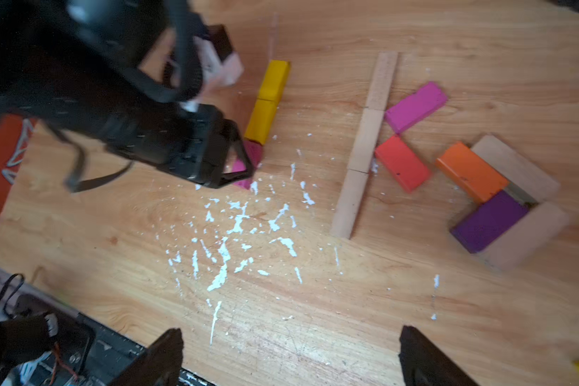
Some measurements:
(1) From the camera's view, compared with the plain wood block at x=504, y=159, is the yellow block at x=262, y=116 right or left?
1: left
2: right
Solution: 1
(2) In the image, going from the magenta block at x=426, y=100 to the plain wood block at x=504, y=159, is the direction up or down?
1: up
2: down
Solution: 2
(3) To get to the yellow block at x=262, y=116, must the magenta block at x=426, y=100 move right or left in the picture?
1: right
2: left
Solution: 2
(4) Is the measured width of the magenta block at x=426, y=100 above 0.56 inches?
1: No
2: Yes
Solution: 2
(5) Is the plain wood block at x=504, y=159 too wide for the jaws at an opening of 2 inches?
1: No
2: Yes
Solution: 1
